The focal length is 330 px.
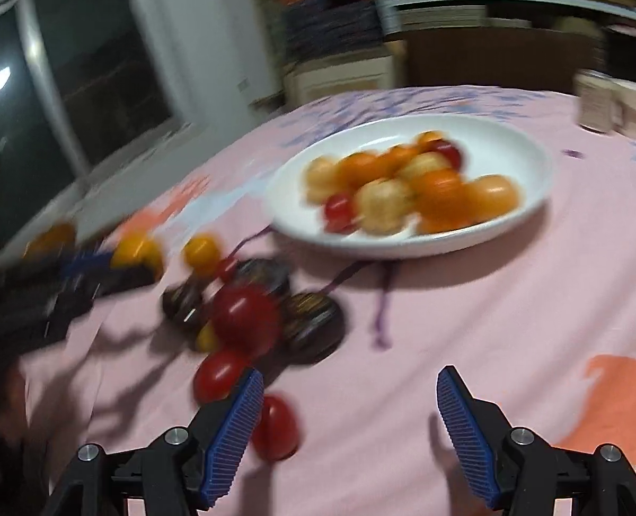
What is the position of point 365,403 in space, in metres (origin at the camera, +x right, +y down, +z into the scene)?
(0.022, 0.070, 0.145)

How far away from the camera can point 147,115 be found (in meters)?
1.257

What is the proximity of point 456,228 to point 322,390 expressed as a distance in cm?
12.8

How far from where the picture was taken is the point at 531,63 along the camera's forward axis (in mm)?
907

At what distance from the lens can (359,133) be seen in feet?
1.217

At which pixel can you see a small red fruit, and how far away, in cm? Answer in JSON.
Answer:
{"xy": [275, 428], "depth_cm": 12.6}

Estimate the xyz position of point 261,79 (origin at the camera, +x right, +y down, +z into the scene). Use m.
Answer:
(-0.318, -0.955, 1.537)

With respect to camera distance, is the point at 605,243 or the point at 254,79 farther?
the point at 254,79

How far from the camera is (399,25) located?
1.181m

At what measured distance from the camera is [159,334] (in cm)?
23.4

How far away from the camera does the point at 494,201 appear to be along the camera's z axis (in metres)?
0.192

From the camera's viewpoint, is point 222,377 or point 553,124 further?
point 553,124

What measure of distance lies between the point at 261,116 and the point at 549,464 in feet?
5.896

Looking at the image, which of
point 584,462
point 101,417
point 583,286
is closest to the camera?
point 584,462

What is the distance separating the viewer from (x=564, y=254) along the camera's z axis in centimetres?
17.5

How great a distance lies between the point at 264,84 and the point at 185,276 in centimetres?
160.5

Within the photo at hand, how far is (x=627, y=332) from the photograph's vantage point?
0.106 meters

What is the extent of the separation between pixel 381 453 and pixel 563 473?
8.4 centimetres
